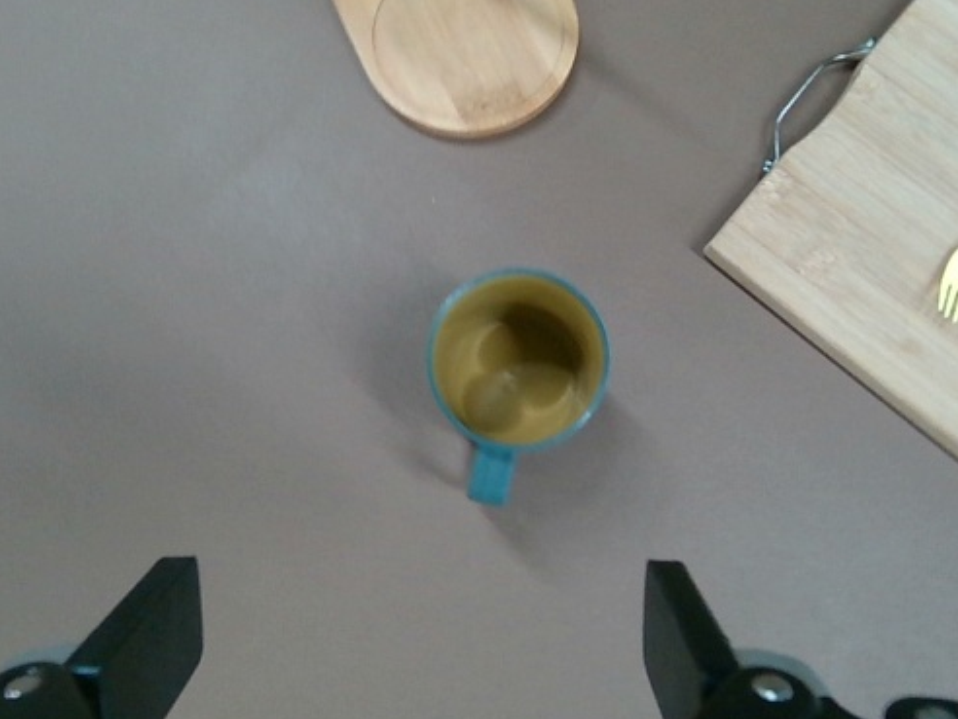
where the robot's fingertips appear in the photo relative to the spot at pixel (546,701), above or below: above
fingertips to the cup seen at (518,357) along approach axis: 27 cm
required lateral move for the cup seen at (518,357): right
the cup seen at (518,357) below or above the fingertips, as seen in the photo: above
